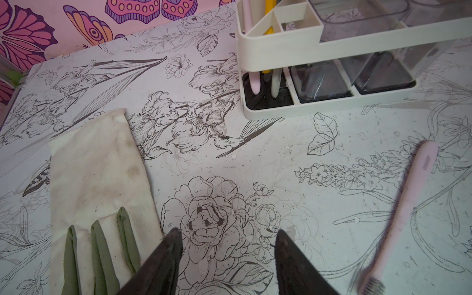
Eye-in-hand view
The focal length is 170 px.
Please say whether the toothbrush holder at [332, 43] lies to the right of the robot's hand. Return a boolean.
Answer: true
How should I move, left or right, to get my gripper in line with the cream glove at [97, 166]?
Answer: left
Which direction along the image's vertical axis must the gripper shift to point at the toothbrush holder at [332, 43]?
Answer: up
What forward advance puts the fingertips level with the cream glove at [97, 166]?
Answer: approximately 13.1 centimetres
